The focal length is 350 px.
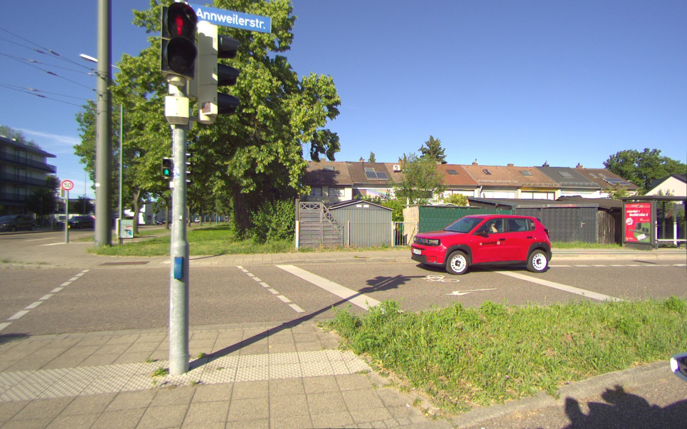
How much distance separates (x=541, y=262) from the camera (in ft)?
31.9

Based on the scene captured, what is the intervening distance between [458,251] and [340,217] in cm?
591

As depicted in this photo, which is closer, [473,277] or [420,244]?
[473,277]

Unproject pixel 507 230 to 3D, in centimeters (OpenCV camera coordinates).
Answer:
(434, 35, 947)

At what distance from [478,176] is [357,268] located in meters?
35.9

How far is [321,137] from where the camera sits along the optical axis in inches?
674

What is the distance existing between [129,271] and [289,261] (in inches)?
157

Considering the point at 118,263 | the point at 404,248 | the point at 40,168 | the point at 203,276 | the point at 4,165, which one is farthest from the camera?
the point at 40,168

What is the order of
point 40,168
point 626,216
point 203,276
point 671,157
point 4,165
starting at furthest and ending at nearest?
1. point 671,157
2. point 40,168
3. point 4,165
4. point 626,216
5. point 203,276

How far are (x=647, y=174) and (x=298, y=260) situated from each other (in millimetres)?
89553

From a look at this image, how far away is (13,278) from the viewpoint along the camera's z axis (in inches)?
289

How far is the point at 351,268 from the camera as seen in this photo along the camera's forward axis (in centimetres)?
920

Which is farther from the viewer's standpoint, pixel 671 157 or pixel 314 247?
pixel 671 157

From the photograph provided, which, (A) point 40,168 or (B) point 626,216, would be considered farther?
(A) point 40,168

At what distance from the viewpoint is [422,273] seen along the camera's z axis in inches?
338

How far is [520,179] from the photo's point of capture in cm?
4111

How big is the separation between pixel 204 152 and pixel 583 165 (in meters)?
50.0

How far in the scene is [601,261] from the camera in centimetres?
1142

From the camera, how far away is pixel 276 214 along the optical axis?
14.4m

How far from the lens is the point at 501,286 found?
7199mm

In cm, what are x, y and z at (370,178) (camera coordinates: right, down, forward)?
(270, -414, 3893)

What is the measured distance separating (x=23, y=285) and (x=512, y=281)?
9820 mm

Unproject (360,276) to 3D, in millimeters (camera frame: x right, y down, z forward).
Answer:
(333, 1305, 8057)
